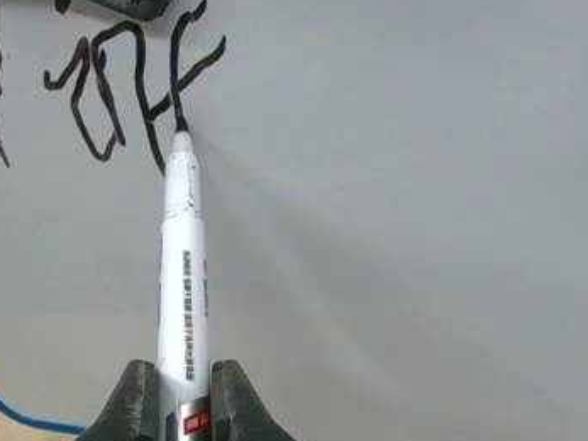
Give the depth of the marker seen at (182,273) relative to the camera.
Around 5.7 inches.

Give the depth of the surface at (360,238) relative to the camera.
Around 7.9 inches.

Give the depth of the surface at (51,314) relative to the camera.
Around 9.5 inches.

Give the depth of the surface at (558,4) relative to the camera.
Around 6.1 inches.

